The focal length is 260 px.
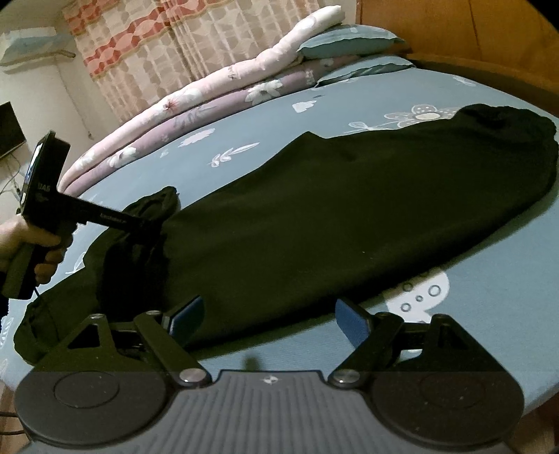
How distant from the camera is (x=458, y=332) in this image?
7.1cm

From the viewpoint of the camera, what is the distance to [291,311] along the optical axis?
0.17 metres

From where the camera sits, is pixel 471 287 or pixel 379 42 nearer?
pixel 471 287

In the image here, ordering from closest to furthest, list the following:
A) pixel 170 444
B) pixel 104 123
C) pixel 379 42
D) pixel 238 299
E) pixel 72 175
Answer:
pixel 170 444 → pixel 238 299 → pixel 379 42 → pixel 72 175 → pixel 104 123

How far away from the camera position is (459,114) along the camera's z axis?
24.4cm

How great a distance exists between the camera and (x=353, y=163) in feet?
0.94

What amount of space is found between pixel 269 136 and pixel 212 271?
1.309 ft

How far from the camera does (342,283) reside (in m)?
0.17

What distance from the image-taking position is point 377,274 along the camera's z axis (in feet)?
0.54

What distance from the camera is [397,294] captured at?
6.57 inches

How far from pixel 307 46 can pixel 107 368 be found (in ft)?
3.61

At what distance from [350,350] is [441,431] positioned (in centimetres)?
12.6

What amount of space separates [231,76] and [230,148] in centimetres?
60.4

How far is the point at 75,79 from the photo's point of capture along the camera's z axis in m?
1.85

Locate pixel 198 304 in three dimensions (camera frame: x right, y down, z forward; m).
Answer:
(-0.037, 0.032, 0.124)

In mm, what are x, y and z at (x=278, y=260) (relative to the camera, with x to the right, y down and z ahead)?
(6, 16, 219)

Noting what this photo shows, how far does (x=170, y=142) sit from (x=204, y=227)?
949 millimetres

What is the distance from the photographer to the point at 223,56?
1980 millimetres

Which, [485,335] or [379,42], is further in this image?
[379,42]

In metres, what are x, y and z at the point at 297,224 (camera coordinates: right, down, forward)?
(0.024, -0.016, 0.247)

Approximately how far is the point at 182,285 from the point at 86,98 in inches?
123.52

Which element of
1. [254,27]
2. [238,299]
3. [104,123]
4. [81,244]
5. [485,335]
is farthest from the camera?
[104,123]

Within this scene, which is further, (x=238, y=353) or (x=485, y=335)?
(x=238, y=353)
